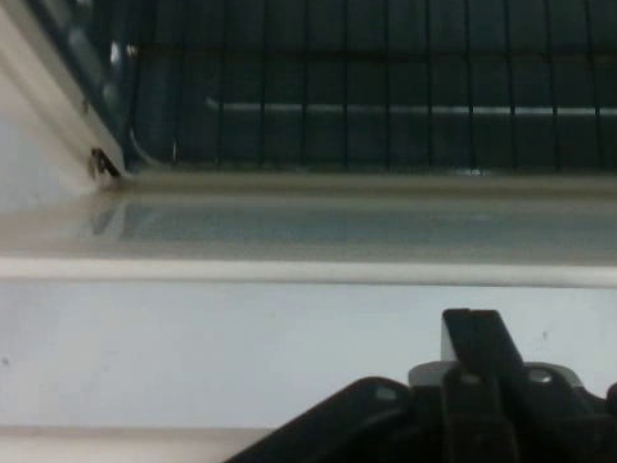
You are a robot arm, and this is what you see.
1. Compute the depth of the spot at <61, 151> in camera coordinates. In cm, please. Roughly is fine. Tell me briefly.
38 cm or so.
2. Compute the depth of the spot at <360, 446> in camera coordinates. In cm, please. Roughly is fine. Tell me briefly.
12 cm or so.
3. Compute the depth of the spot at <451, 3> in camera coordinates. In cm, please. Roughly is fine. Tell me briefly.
48 cm or so.
